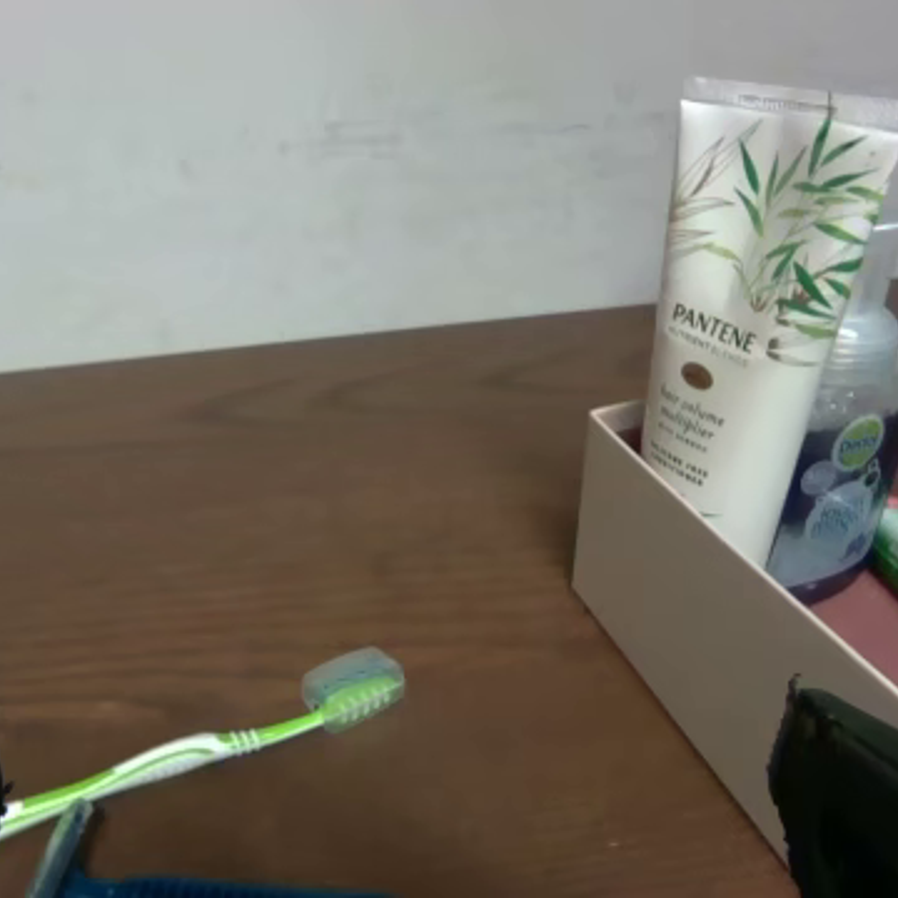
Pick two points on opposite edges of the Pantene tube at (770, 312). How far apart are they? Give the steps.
Real span ≈ 5.7 cm
Edges: (664, 278), (835, 334)
Span in the image = sqrt((835 - 664)^2 + (334 - 278)^2) = 180 px
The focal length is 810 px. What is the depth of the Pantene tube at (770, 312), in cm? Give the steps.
Depth = focal length * real span / span in the image = 810 * 5.7 / 180 = 25.6 cm
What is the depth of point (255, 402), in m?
0.542
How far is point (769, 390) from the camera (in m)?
0.274
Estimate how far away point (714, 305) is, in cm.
27.8
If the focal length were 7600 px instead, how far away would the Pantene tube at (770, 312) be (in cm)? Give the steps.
Depth = focal length * real span / span in the image = 7600 * 5.7 / 180 = 240.7 cm
